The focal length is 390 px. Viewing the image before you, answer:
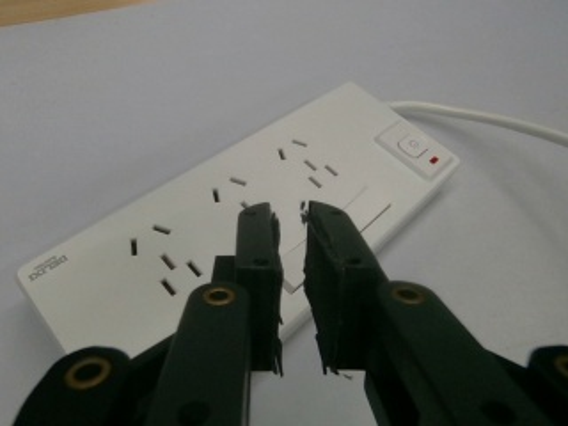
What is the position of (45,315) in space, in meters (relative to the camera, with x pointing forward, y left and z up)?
(0.131, 0.086, -0.037)

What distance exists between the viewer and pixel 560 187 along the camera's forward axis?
0.267 meters

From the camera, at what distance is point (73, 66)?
0.241 metres

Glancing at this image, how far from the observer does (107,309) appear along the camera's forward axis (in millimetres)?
137

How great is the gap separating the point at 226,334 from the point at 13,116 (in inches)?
8.69

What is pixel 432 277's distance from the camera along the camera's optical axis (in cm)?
20.6

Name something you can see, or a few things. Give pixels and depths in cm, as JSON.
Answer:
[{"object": "strip", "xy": [228, 190], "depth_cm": 17.9}]

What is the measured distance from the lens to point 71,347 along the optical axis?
127 millimetres

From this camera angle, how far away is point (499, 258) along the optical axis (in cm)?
22.3

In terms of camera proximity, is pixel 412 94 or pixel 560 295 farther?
pixel 412 94

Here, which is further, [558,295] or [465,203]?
[465,203]

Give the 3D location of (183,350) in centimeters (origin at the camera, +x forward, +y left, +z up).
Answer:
(5.8, 1.6, -2.1)

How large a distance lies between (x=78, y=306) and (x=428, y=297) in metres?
0.121

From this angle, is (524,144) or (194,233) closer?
(194,233)

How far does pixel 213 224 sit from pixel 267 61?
6.54 inches

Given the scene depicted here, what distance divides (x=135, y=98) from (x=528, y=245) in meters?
0.250

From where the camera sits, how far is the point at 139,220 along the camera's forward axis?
0.526 feet

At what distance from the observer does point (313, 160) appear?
0.202 meters
